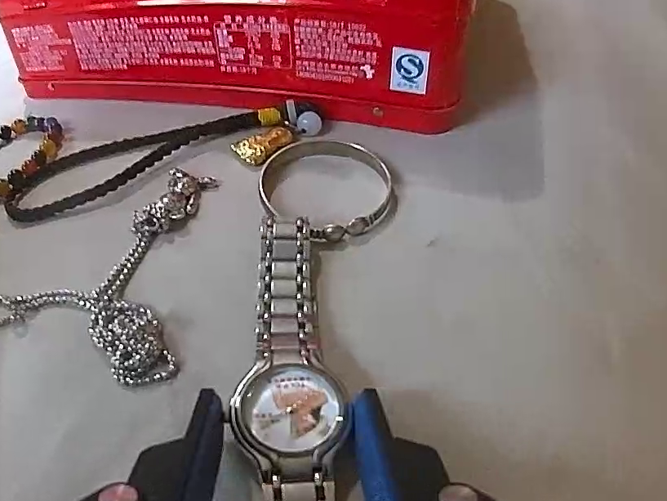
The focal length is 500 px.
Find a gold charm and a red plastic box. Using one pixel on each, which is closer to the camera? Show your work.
Gold charm: at (256, 147), depth ≈ 19.7 cm
Red plastic box: at (338, 3), depth ≈ 17.1 cm
Compare the depths: 17.1 < 19.7
Closer to the camera: red plastic box
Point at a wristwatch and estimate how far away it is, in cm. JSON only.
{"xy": [288, 413], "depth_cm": 11.9}
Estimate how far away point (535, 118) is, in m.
0.211
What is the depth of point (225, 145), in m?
0.205
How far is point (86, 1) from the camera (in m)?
0.195
